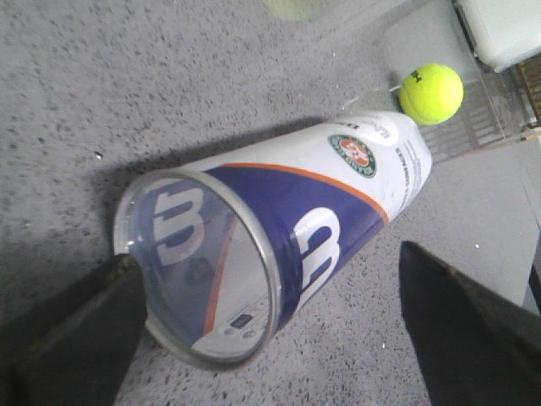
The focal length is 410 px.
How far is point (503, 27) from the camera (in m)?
0.869
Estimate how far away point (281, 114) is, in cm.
28.9
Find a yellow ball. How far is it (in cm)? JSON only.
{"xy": [431, 96], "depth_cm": 43.8}
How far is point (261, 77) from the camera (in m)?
0.286
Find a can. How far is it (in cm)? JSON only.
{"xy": [199, 238], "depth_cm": 19.5}
